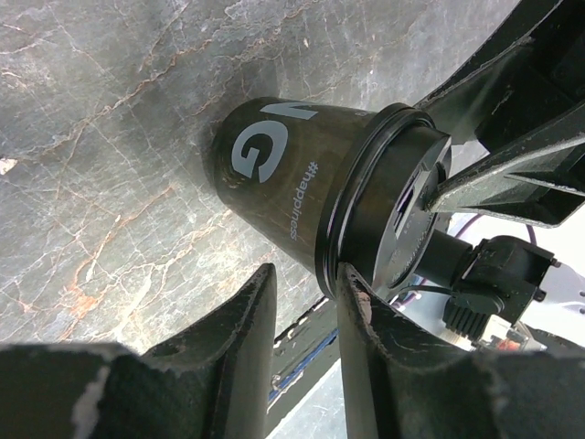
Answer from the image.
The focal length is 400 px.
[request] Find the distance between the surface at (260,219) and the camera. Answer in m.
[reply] 0.176m.
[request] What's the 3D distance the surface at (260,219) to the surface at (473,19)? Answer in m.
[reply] 0.357m.
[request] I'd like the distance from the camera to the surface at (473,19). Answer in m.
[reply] 0.392m.
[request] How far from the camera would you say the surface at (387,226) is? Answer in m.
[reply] 0.136m.
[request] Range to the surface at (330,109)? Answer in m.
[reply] 0.168m.
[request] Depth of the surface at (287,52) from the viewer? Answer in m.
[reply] 0.223m.
